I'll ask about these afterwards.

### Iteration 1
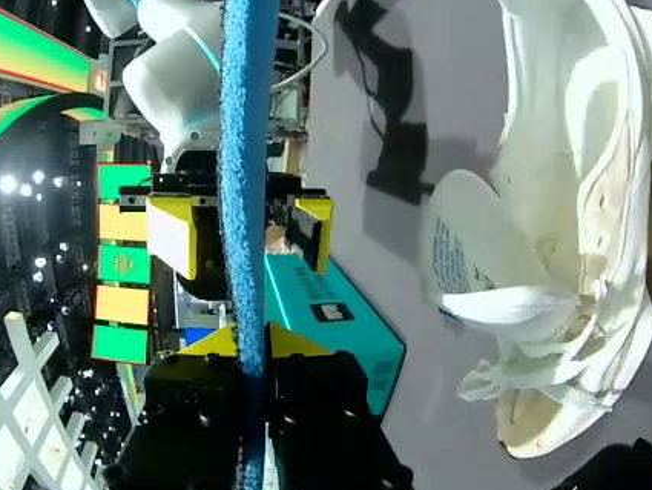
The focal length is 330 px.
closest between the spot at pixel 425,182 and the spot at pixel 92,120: The spot at pixel 425,182.
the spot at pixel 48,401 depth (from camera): 3.76 metres.

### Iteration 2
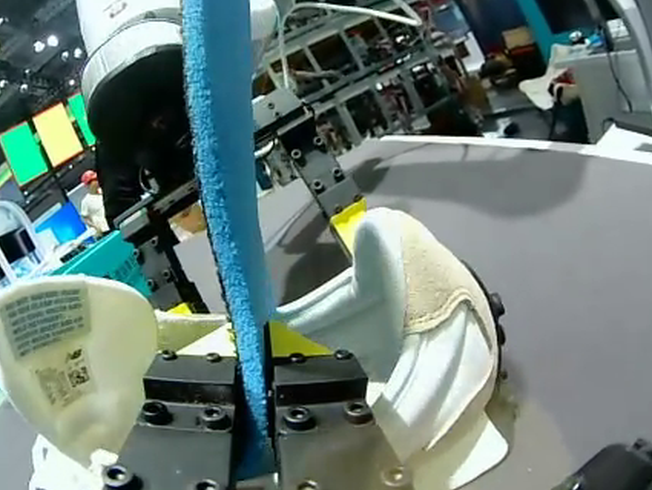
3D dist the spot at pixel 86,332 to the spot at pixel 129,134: 0.09 metres.

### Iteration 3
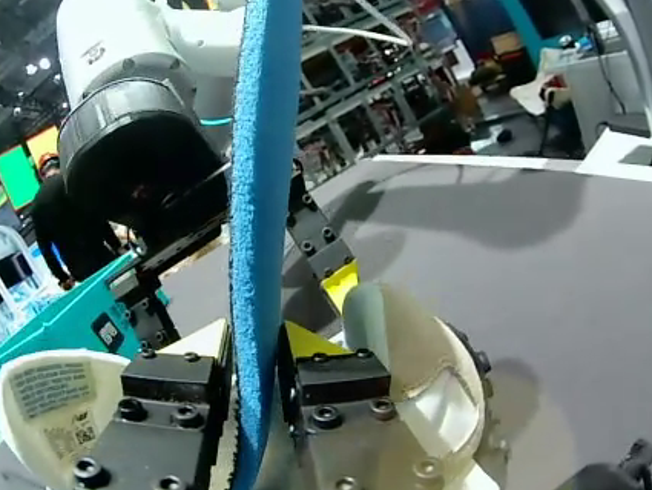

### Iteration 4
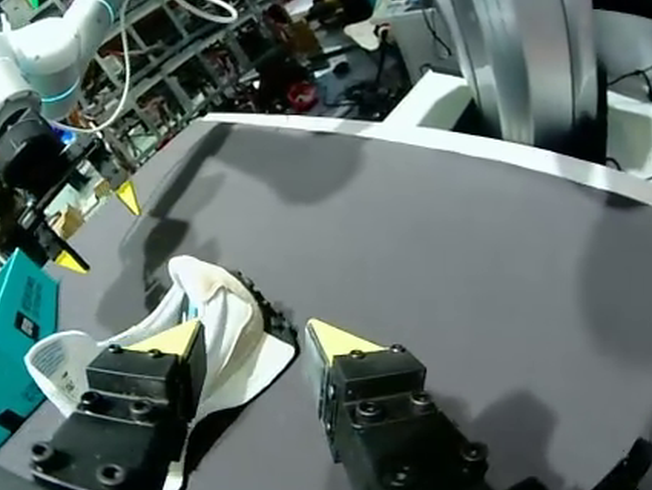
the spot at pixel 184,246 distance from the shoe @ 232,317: 0.28 metres.

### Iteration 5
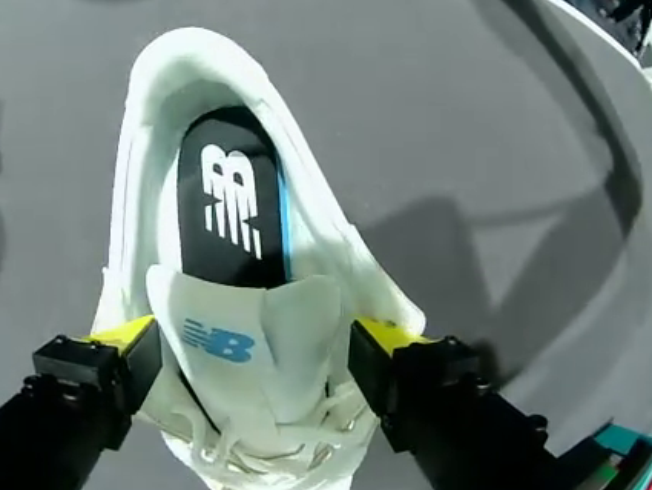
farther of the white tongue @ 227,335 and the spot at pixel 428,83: The spot at pixel 428,83.
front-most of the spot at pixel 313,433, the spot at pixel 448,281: The spot at pixel 313,433.
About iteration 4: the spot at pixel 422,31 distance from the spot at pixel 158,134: 1.92 metres.

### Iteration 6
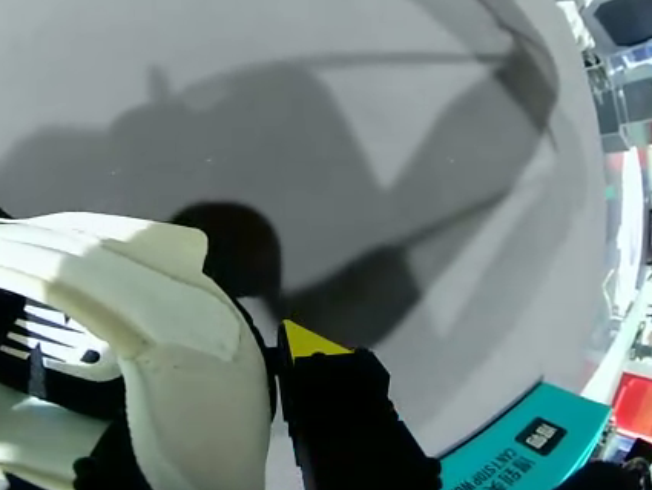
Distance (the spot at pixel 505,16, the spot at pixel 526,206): 0.23 metres.
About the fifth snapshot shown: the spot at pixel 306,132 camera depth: 0.21 metres.
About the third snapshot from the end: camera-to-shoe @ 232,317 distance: 0.23 metres.
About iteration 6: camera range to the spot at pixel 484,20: 0.26 metres.
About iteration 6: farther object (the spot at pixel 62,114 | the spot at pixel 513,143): The spot at pixel 513,143.
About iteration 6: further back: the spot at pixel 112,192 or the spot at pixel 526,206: The spot at pixel 526,206.
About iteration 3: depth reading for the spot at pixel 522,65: 2.84 metres.
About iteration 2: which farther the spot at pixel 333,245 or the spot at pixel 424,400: The spot at pixel 333,245.
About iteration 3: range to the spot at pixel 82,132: 0.10 metres.
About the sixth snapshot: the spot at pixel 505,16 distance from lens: 0.28 metres.
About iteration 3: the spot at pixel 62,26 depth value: 0.16 metres.
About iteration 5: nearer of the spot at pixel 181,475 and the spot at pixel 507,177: The spot at pixel 181,475.
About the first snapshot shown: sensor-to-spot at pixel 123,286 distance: 6.50 metres.
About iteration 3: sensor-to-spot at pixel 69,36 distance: 0.15 metres.
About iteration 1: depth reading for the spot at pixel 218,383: 0.07 metres.
